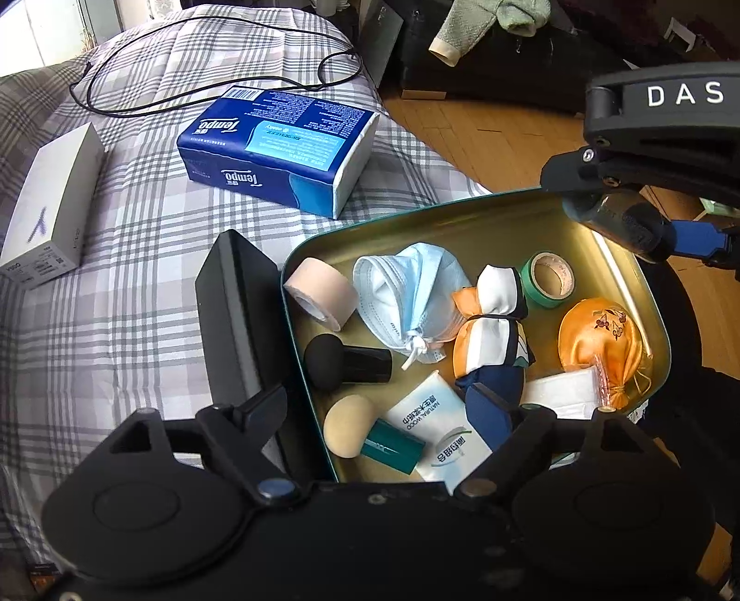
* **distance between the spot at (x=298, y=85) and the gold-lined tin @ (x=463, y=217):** 27.3 centimeters
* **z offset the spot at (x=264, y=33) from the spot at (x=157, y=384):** 21.2 centimeters
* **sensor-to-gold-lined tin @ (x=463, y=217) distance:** 27.9 centimeters
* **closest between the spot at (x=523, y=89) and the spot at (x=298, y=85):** The spot at (x=298, y=85)
